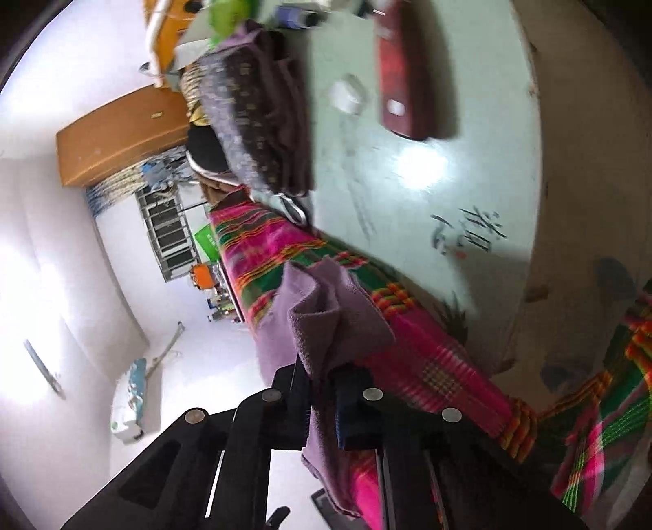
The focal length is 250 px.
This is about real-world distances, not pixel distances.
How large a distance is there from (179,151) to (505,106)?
296.1 cm

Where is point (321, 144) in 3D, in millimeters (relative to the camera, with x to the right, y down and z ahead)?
(-3, -140, 234)

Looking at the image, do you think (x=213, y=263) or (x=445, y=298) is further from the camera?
(x=213, y=263)

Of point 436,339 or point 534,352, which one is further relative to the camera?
point 436,339

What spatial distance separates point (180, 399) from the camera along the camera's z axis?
74.76 inches

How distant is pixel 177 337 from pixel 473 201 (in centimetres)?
348.5

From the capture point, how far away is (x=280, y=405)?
76mm

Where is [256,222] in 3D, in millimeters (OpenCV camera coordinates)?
(-121, -100, 426)

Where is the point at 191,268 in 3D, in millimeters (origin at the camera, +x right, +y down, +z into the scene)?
(-1656, -136, 2811)

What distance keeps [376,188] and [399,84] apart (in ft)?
0.313

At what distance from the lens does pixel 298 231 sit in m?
0.346

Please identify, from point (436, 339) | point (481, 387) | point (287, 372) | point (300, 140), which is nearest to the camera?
point (287, 372)

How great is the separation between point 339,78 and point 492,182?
0.157m

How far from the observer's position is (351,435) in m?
0.065

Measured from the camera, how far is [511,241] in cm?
10.7

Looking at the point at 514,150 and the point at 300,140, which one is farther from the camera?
the point at 300,140

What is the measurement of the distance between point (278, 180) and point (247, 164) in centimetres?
4.8

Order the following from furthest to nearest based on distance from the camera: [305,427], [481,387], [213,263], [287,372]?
1. [213,263]
2. [481,387]
3. [287,372]
4. [305,427]

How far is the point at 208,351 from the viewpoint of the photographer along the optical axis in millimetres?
2529

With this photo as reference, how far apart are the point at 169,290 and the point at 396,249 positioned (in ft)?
10.955

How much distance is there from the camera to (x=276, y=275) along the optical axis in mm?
264

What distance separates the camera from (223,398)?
189.7 cm

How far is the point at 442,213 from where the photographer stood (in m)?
0.144
